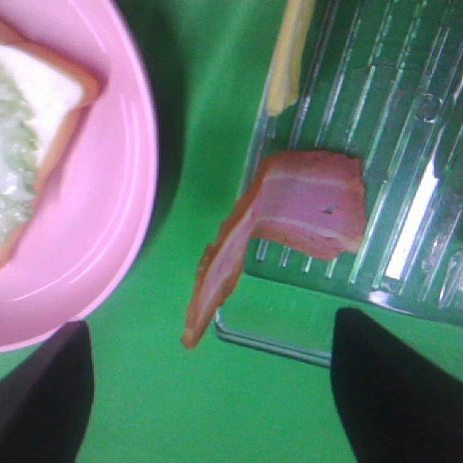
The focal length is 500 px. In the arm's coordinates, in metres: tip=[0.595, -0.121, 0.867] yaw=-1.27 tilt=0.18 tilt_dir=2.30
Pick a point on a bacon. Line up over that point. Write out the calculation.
Bacon: at (282, 221)
Going straight down, the gripper lands at: (220, 274)
Offset right in the image ≈ 0.020 m
Offset up in the image ≈ -0.016 m (measured in the arm's xy plane; from this camera angle, the point appears above the landing spot)
Image right, in the arm's axes = (cos(yaw), sin(yaw)) = (cos(-1.27), sin(-1.27)) = (0.296, -0.955)
Image up, in the arm's axes = (-sin(yaw), cos(yaw)) = (0.955, 0.296)
Move = offset right * image right + offset up * image up = 0.020 * (0.296, -0.955) + (-0.016) * (0.955, 0.296) = (-0.009, -0.024) m
Target = tip + move = (0.595, -0.121) + (-0.009, -0.024) = (0.586, -0.145) m
Length of the move = sqrt((-0.009)^2 + (-0.024)^2) = 0.026 m
Already lined up (within 0.02 m)? 0.026 >= 0.02, so no
